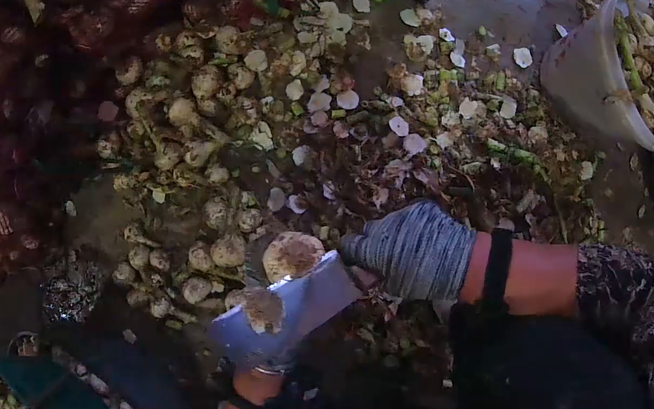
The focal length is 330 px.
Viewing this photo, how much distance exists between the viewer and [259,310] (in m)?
0.26

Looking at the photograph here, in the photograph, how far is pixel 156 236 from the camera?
0.60m

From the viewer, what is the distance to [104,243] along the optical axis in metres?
0.63

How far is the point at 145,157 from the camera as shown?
510 millimetres

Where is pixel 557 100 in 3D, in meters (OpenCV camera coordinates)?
(0.414, -0.188, 0.471)

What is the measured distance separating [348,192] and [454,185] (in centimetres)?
17.5

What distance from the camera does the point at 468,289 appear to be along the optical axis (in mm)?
284

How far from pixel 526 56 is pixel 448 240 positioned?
488mm

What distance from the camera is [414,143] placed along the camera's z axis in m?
0.53

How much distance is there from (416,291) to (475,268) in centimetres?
5.8

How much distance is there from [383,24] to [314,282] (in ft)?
1.59

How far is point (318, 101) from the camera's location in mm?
558

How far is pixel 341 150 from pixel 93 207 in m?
0.57

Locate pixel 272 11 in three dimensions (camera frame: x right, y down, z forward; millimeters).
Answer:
(-88, -306, 458)

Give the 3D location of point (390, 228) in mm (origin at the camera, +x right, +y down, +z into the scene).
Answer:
(56, 21, 293)

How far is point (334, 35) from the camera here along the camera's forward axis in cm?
53.9

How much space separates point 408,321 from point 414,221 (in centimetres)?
34.9

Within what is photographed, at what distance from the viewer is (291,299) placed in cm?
27.7
